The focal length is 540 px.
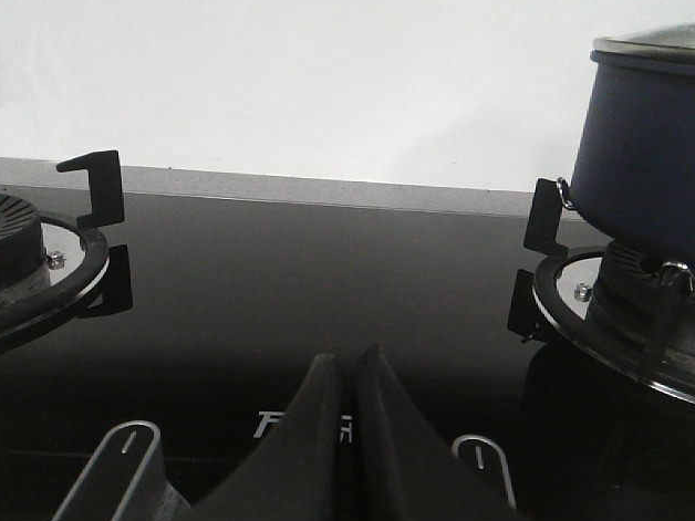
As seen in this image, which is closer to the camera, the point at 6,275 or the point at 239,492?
the point at 239,492

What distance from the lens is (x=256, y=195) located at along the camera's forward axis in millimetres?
491

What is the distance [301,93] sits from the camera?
1.690 ft

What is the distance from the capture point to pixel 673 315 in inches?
10.12

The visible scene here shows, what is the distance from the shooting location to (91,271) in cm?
31.4

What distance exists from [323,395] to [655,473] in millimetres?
185

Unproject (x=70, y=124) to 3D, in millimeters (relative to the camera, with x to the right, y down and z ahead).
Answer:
(-268, -132, 528)

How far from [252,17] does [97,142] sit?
0.196 m

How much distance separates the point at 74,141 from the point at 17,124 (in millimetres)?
55

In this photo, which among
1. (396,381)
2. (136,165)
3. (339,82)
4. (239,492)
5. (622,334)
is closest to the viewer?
(239,492)

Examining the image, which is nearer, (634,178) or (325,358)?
(325,358)

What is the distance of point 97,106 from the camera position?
521 millimetres

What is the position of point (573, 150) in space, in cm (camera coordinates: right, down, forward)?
(22.5, -10.9, 54.0)

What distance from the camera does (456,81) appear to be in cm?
51.2

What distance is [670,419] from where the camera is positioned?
0.806 ft

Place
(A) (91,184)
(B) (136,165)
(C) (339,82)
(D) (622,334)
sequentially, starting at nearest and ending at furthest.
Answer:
(D) (622,334) → (A) (91,184) → (C) (339,82) → (B) (136,165)

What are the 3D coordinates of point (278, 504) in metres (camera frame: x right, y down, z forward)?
(-0.008, 0.028, 0.065)

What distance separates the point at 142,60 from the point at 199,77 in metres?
0.053

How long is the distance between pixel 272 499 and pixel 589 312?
0.922 ft

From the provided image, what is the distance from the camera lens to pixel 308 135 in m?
0.533

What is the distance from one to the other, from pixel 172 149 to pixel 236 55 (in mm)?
113

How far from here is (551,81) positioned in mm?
512
